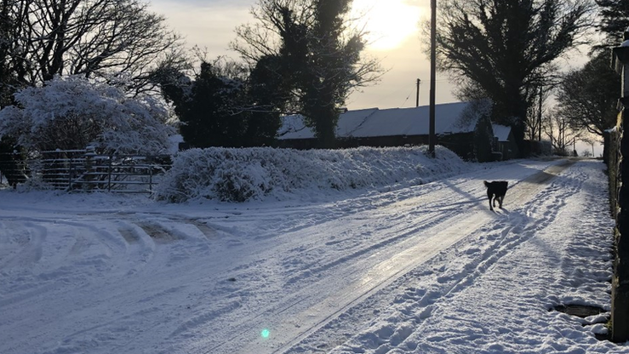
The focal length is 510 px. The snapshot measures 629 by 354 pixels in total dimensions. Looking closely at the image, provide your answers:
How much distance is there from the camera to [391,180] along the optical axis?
2094 cm

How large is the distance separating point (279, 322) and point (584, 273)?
410cm

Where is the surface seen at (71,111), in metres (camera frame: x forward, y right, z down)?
(19.41, -9.17, -2.49)

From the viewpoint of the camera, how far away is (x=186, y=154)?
52.1 ft

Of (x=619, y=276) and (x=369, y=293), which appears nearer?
(x=619, y=276)

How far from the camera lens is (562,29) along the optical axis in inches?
1698

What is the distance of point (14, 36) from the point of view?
23408 mm

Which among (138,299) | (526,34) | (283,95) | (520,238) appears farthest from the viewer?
(526,34)

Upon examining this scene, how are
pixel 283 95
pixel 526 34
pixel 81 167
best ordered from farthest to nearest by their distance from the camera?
pixel 526 34 → pixel 283 95 → pixel 81 167

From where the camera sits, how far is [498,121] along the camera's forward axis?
163ft

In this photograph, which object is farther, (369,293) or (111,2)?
(111,2)

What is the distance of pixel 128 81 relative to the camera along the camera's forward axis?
23755 mm

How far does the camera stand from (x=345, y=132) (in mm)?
47046

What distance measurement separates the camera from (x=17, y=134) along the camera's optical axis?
2028cm

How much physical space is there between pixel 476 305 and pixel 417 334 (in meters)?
1.08

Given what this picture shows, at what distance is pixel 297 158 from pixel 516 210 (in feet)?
25.4

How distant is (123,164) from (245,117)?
13081 mm

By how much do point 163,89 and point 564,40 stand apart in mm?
33948

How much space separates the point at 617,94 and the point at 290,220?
2710 centimetres

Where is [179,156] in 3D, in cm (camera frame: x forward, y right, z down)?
(1592, -422, -65)

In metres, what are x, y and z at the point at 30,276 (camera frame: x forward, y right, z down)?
(6.74, -3.74, 1.32)

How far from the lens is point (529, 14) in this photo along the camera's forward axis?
43.4 meters

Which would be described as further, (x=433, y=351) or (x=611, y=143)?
(x=611, y=143)
